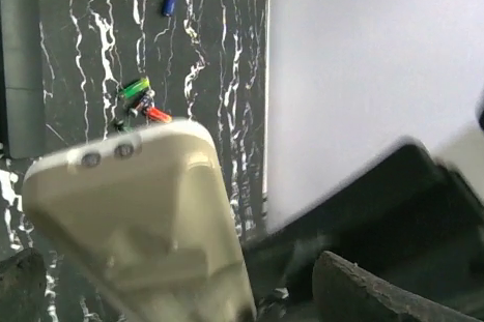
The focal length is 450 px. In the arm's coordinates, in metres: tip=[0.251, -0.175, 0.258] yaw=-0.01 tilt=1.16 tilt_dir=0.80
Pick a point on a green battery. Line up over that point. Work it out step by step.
Green battery: at (142, 84)
Spot straight below the gripper: (177, 255)
Offset right in the image ~ 0.281 m (as if seen from straight overhead; perspective puts the point's pixel left of the landing spot)
Offset up in the image ~ 0.093 m
Image right, in the arm's axes = (cos(yaw), sin(yaw)) = (cos(-0.01), sin(-0.01)) = (1.000, -0.010)
Image up, in the arm's axes = (-sin(yaw), cos(yaw)) = (0.010, 1.000)
Move = offset right * image right + offset up * image up = 0.281 * (1.000, -0.010) + 0.093 * (0.010, 1.000) = (0.282, 0.090) m
Target = tip + move = (0.251, -0.175) + (0.282, 0.090) = (0.533, -0.085) m
Distance to move = sqrt(0.282**2 + 0.090**2) = 0.296 m
Lined up to begin with (within 0.02 m)? 0.296 >= 0.02, so no
